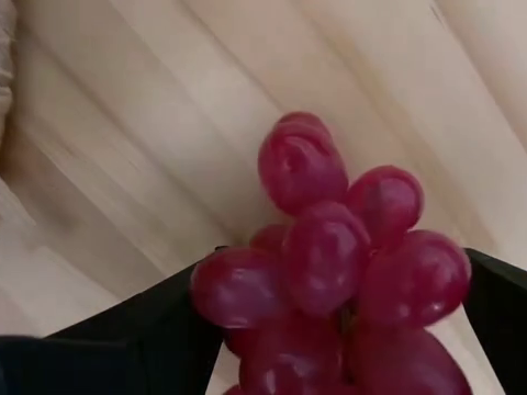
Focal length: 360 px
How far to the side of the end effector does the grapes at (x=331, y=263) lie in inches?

Left: 0.3 inches.

